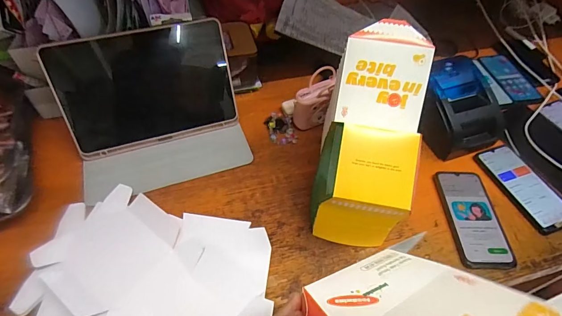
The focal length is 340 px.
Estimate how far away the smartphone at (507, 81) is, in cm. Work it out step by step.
Edge pixels: (478, 58), (542, 98)
Real span across the line of sight: about 17.6 cm
Span in pixels = sqrt((542 - 478)^2 + (98 - 58)^2) = 75 px
Depth = focal length * real span / span in pixels = 340 * 17.6 / 75 = 79.8 cm
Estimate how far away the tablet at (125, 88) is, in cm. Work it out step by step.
Edge pixels: (58, 103), (229, 70)
Real span across the line of sight: about 30.4 cm
Span in pixels = sqrt((229 - 58)^2 + (103 - 70)^2) = 174 px
Depth = focal length * real span / span in pixels = 340 * 30.4 / 174 = 59.4 cm
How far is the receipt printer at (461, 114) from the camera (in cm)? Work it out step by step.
Edge pixels: (459, 55), (459, 156)
Real span across the line of sight: about 19.1 cm
Span in pixels = 156 - 55 = 101 px
Depth = focal length * real span / span in pixels = 340 * 19.1 / 101 = 64.3 cm
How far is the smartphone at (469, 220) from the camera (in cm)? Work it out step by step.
Edge pixels: (453, 171), (492, 268)
Real span across the line of sight: about 17.1 cm
Span in pixels = sqrt((492 - 453)^2 + (268 - 171)^2) = 105 px
Depth = focal length * real span / span in pixels = 340 * 17.1 / 105 = 55.4 cm
